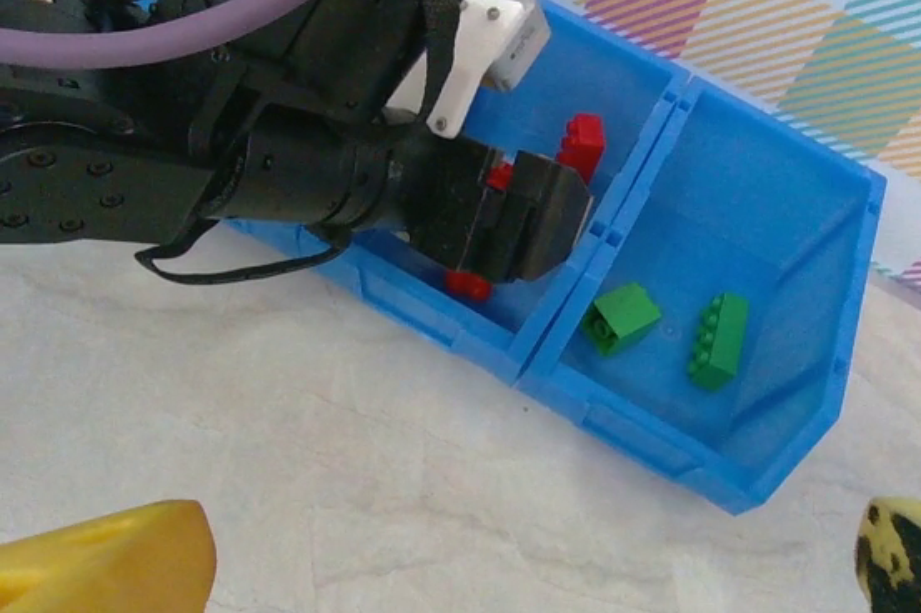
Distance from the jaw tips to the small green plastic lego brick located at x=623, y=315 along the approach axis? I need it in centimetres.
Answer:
31.6 centimetres
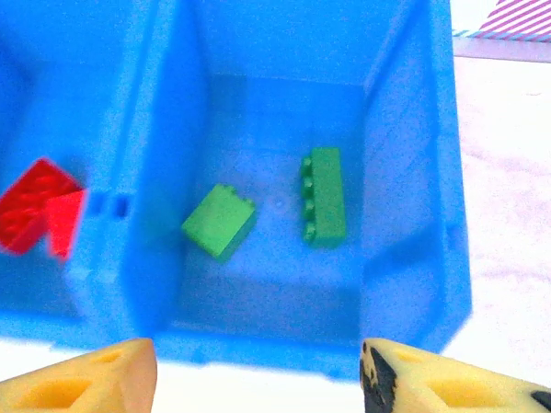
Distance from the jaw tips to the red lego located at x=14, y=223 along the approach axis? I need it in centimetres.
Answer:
14.9 centimetres
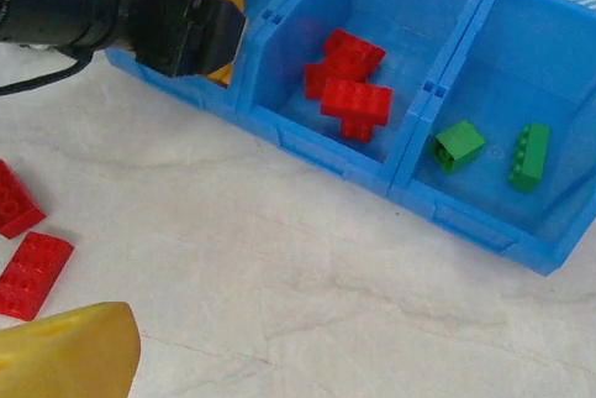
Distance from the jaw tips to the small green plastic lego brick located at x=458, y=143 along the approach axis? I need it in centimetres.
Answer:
34.8 centimetres
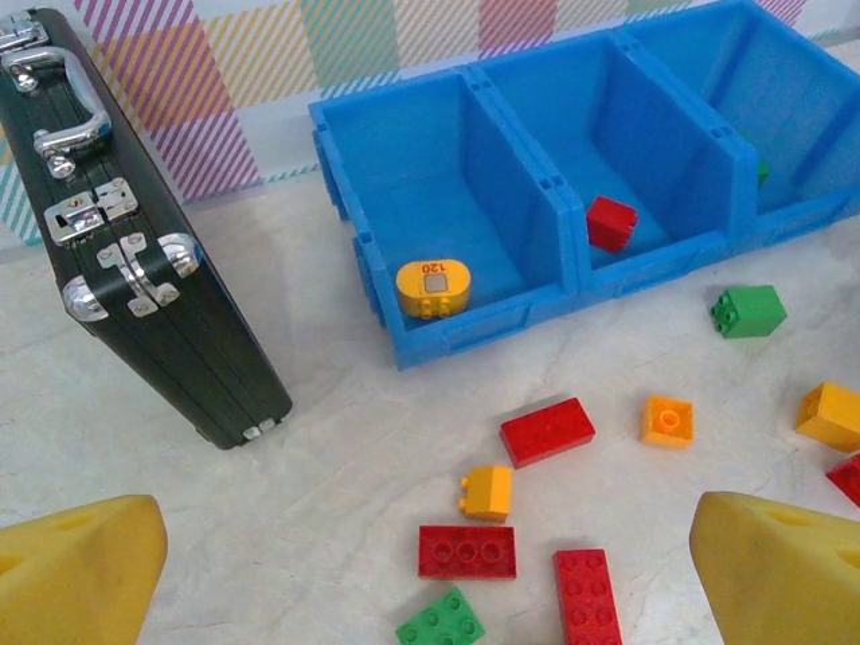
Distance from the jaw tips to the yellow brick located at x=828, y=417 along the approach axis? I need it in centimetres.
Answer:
23.8 centimetres
